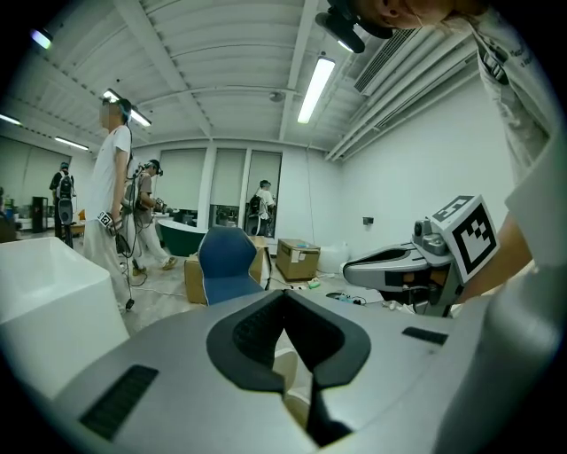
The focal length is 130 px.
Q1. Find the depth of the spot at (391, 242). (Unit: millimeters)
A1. 1679 mm

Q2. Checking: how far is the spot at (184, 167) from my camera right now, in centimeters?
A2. 282.9 cm

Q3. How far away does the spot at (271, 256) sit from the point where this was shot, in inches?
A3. 122.0 in

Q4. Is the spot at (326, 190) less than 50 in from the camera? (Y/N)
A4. N

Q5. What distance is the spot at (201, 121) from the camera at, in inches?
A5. 81.7 in

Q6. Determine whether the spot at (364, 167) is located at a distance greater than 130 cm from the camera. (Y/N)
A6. Y

